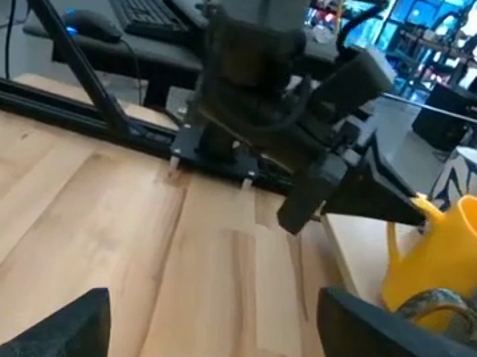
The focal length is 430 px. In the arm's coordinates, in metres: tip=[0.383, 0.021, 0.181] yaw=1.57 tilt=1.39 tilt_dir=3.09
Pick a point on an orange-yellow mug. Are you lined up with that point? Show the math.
Orange-yellow mug: pixel (476, 238)
Where the gripper would land, going straight down: below the picture
Offset right in the picture ≈ 0.212 m
Offset up in the picture ≈ 0.167 m
Picture right, in the arm's axes = (cos(yaw), sin(yaw)) = (cos(1.57), sin(1.57)) = (0.001, 1.000)
Picture up, in the arm's axes = (-sin(yaw), cos(yaw)) = (-1.000, 0.001)
Move = offset right · picture right + offset up · picture up = 0.212 · (0.001, 1.000) + 0.167 · (-1.000, 0.001) = (-0.167, 0.212) m
Goal = tip + move = (0.383, 0.021) + (-0.167, 0.212) = (0.216, 0.233) m
Distance to move = √((-0.167)² + 0.212²) = 0.270 m
Lined up (within 0.02 m)? 0.270 ≥ 0.02, so no
